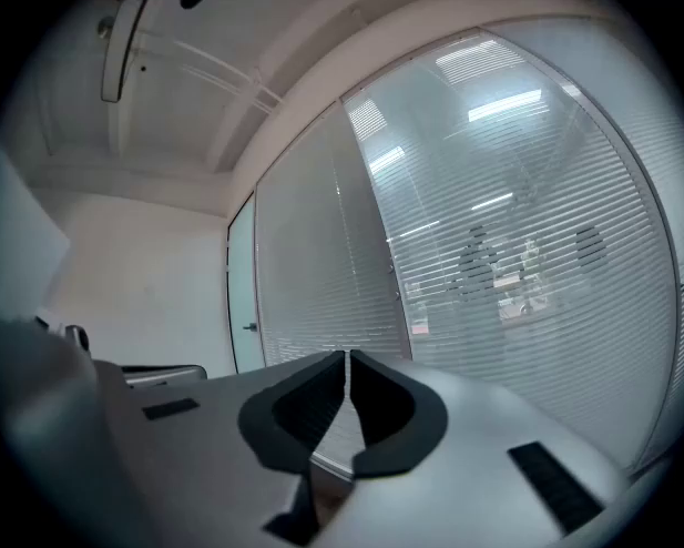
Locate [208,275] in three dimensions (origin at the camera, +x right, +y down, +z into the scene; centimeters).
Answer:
(-169.5, 2.5, 181.4)

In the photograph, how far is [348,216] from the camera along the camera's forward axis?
79.1 cm

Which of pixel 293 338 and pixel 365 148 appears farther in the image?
pixel 293 338

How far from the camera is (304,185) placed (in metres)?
1.011

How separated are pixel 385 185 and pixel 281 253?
80.6cm

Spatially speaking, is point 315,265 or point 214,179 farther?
point 214,179

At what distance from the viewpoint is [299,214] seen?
1.021 metres

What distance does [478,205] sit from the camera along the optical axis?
1.483ft

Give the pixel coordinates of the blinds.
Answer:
(509, 245)

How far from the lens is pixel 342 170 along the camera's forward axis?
2.710ft

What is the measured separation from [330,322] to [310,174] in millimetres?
911

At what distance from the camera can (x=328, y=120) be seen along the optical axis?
91.3 centimetres

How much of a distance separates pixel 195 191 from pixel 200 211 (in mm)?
355

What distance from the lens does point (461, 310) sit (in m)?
0.487

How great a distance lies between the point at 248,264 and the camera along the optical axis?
5.043 feet

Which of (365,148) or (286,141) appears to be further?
(286,141)

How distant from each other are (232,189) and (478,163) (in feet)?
9.234

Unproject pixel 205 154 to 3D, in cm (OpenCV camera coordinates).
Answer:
(-201.3, -174.7, 173.9)
